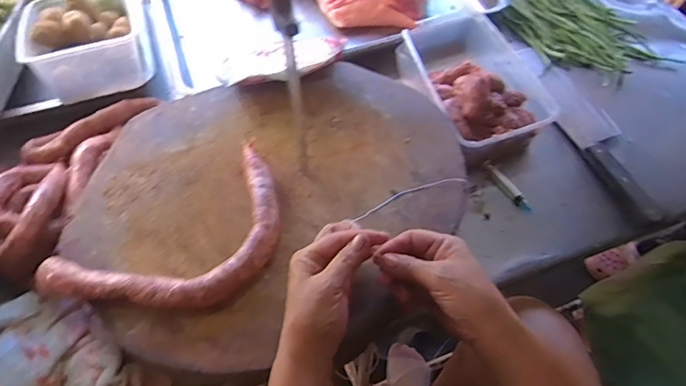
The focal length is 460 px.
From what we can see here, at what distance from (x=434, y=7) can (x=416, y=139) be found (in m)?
0.474

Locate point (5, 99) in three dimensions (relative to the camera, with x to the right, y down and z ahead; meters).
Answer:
(-0.492, -0.136, 0.672)

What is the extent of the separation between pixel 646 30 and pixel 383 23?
46.4cm

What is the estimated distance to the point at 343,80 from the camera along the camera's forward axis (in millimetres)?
638

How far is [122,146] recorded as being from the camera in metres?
0.578

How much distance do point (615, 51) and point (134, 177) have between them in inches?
30.71

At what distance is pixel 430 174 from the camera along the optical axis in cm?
55.1

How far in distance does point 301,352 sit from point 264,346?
67 millimetres

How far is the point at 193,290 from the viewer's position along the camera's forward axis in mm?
444

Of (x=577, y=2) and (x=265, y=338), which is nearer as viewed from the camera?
(x=265, y=338)

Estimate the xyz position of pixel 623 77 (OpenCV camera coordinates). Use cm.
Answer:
(46.3, -19.1, 76.1)

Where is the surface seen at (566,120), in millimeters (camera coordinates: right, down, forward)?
(337, -109, 697)

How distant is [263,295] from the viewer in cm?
47.6

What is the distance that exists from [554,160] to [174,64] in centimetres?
61.7

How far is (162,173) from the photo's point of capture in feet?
1.833

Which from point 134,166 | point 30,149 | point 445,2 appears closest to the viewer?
point 134,166

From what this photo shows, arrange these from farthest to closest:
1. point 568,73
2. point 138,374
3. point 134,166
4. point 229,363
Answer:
1. point 568,73
2. point 134,166
3. point 138,374
4. point 229,363

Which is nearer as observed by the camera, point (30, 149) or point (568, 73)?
point (30, 149)

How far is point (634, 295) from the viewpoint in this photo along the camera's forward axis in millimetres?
711

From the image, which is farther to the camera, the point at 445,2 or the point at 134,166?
the point at 445,2

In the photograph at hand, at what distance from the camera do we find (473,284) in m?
0.404

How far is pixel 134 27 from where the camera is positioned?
29.18 inches

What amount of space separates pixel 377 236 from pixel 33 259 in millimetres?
399
